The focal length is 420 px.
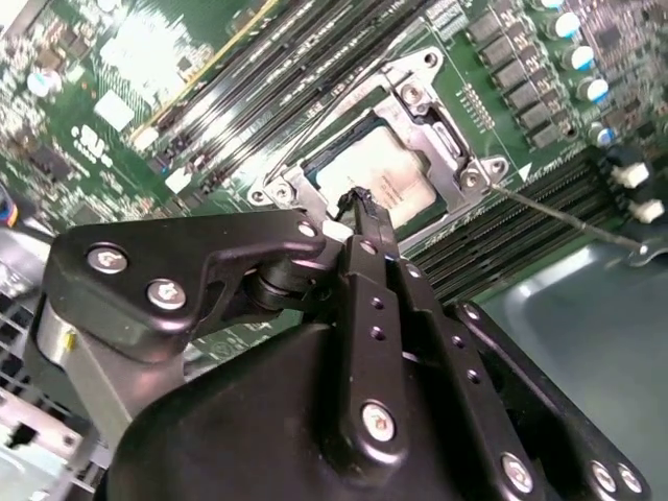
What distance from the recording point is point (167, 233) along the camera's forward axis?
8.7 centimetres

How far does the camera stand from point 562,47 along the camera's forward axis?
0.525ft

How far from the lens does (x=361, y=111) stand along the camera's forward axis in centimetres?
17.3

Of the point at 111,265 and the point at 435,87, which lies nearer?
the point at 111,265

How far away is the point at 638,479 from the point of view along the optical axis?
0.09 metres

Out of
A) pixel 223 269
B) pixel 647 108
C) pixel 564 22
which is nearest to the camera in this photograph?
pixel 223 269

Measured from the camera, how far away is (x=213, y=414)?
0.201ft

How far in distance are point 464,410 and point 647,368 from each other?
0.12 meters

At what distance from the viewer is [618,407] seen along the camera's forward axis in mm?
147

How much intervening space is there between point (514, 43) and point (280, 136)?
0.10 metres

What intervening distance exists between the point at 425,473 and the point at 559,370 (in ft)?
0.43

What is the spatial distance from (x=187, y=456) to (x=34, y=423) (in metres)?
0.15

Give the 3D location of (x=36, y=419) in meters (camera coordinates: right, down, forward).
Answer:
(-0.120, 0.069, 0.165)

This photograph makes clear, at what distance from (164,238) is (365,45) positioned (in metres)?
0.12

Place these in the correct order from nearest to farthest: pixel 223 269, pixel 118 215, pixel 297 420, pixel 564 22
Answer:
1. pixel 297 420
2. pixel 223 269
3. pixel 564 22
4. pixel 118 215

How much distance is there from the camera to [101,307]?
6.7cm

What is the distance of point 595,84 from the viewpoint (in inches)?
6.27

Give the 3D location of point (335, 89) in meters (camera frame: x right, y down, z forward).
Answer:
(0.001, -0.064, 0.168)

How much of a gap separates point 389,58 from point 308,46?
3.2 cm

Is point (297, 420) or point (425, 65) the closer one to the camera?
point (297, 420)

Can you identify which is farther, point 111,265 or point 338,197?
point 338,197

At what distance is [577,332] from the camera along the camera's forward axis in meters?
0.18

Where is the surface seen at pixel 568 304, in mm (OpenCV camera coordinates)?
(110, 27, 192)
